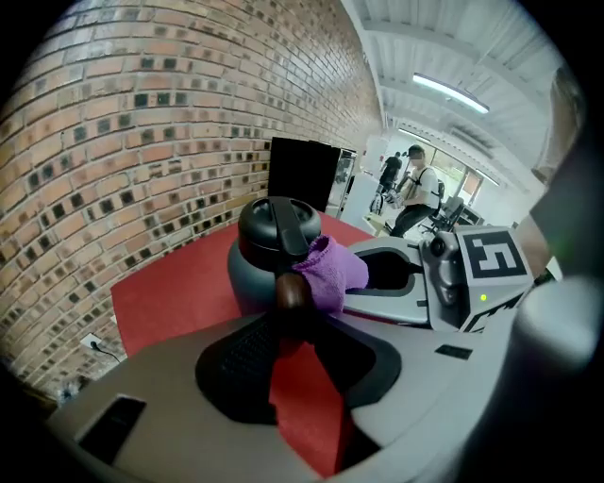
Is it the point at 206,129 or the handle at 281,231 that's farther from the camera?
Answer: The point at 206,129.
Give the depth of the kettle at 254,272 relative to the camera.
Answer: About 12.5 centimetres.
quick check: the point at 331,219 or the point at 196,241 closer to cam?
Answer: The point at 196,241.
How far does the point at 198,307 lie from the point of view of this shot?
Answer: About 23.8 centimetres.
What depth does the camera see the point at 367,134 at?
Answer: About 253.6 centimetres.
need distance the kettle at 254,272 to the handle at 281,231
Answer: About 4.6 centimetres.
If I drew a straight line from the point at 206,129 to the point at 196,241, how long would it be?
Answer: About 44.1 centimetres.
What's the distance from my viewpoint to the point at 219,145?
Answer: About 50.7 centimetres.
